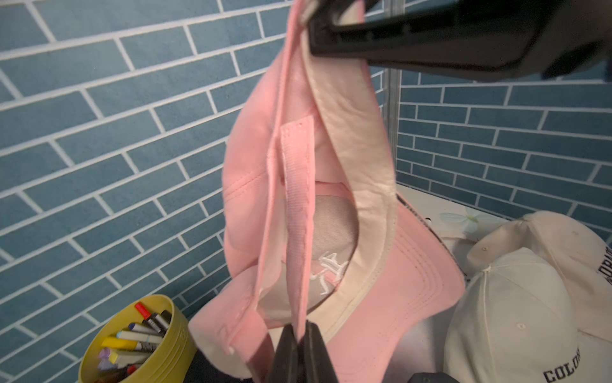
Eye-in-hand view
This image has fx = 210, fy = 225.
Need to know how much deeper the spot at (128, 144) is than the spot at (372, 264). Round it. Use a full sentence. Depth-wise, the spot at (128, 144) exceeds the spot at (372, 264) by 19cm.
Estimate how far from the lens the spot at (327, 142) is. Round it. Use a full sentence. The spot at (327, 142) appears at a camera distance of 12cm.
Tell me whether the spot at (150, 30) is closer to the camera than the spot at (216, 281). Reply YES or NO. YES
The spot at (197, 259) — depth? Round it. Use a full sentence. In this image, the depth of the spot at (197, 259) is roughly 47cm.
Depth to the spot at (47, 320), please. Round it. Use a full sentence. The estimated depth of the spot at (47, 320) from the camera is 35cm.
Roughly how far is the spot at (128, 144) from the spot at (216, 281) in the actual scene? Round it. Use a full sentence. The 3D distance between the spot at (128, 144) and the spot at (216, 281) comes to 32cm.
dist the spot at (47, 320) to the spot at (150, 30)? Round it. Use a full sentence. The straight-line distance between the spot at (47, 320) and the spot at (150, 30) is 46cm.
